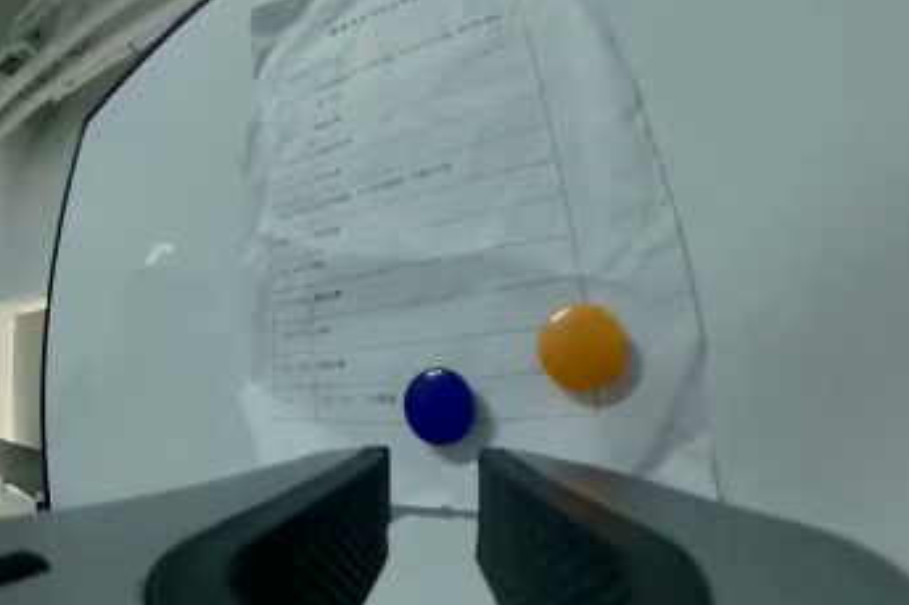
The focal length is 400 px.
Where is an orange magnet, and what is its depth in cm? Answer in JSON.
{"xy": [582, 344], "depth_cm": 12.7}
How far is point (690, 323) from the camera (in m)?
0.119
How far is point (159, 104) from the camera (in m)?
0.345
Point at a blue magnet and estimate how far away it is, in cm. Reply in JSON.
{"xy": [439, 405], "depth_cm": 14.4}
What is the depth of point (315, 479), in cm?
8.5
